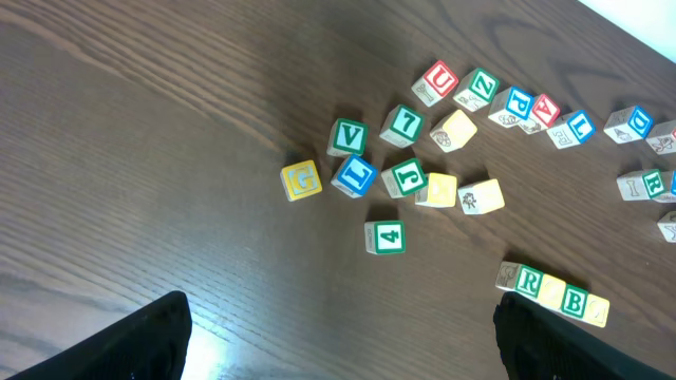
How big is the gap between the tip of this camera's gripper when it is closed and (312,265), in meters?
0.245

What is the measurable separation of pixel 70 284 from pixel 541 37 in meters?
0.567

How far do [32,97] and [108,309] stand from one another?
0.196m

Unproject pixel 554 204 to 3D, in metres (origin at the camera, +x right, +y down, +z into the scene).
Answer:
(0.254, 0.016, 0.405)

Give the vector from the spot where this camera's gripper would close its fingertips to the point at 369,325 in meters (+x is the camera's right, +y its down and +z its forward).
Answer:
(0.030, 0.102, 0.248)

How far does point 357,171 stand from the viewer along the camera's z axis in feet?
1.056

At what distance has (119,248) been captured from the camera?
0.300 metres

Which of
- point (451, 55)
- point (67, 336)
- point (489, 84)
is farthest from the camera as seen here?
point (451, 55)

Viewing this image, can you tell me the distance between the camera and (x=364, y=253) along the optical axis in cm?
34.9

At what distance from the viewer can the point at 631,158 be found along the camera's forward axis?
1.434ft

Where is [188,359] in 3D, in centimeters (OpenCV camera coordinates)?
(-13.6, 15.1, 30.4)

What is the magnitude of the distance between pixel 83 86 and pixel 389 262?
0.331 metres

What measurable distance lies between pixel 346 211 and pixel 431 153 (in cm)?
11.5

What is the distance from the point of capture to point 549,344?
0.070 m

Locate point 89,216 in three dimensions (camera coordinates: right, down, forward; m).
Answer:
(-0.219, 0.023, 0.297)

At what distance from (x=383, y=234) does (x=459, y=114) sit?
0.148m

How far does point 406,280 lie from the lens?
356 mm

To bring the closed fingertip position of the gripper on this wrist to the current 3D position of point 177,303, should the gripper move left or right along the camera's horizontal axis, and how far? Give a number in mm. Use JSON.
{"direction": "left", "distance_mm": 42}

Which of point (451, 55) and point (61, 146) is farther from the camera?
point (451, 55)

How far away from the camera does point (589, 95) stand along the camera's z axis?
0.431 meters

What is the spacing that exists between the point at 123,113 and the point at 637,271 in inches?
23.82

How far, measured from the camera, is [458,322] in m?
0.365

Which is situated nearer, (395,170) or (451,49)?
(395,170)

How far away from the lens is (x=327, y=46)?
0.360 meters

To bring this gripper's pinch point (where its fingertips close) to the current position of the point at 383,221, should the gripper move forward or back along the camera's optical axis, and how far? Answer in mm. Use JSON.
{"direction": "forward", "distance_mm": 229}

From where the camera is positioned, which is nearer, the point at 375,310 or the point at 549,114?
the point at 375,310

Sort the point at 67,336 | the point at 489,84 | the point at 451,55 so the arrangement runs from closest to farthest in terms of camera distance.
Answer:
1. the point at 67,336
2. the point at 489,84
3. the point at 451,55
